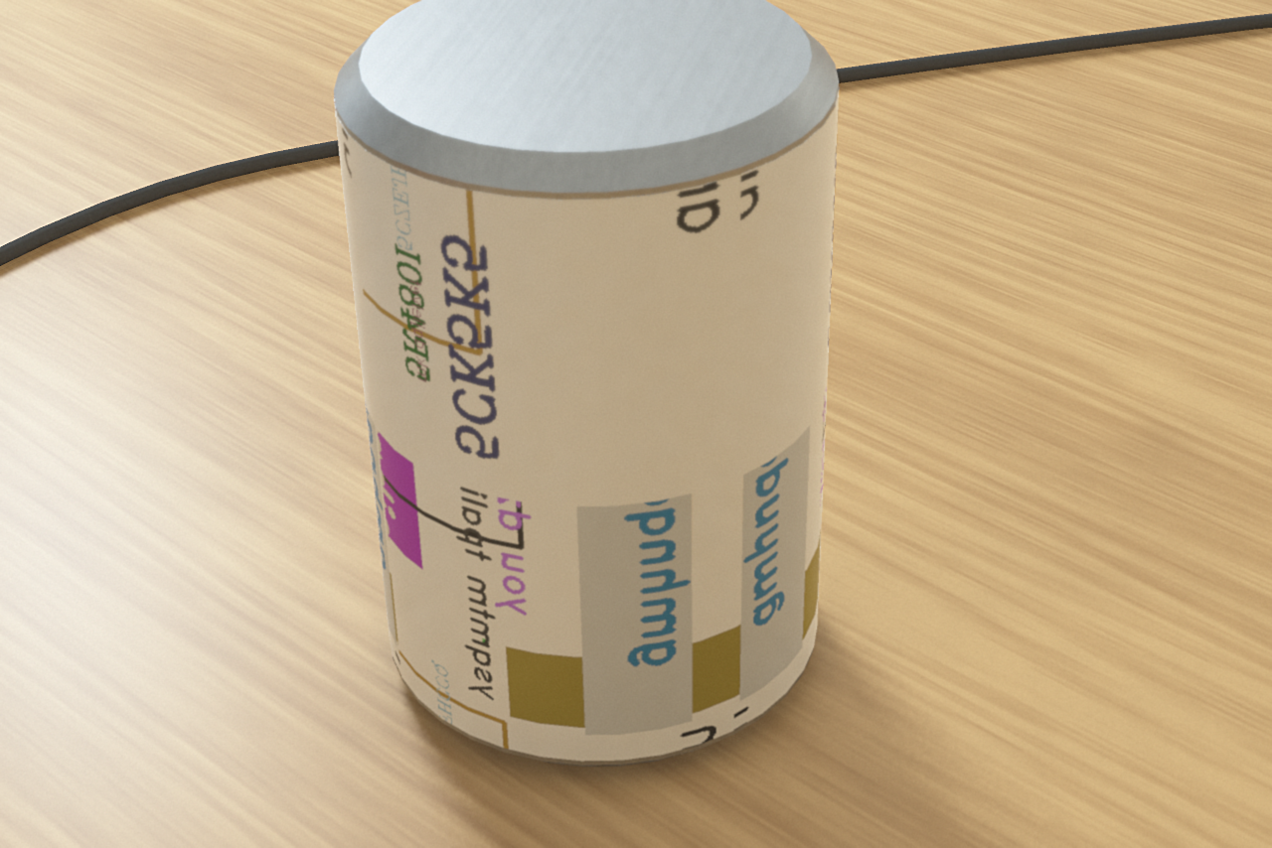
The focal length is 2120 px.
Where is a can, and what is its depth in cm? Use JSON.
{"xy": [594, 360], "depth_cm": 29.5}
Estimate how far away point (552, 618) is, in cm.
32.1
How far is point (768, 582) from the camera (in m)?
0.33
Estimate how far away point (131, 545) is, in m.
0.40
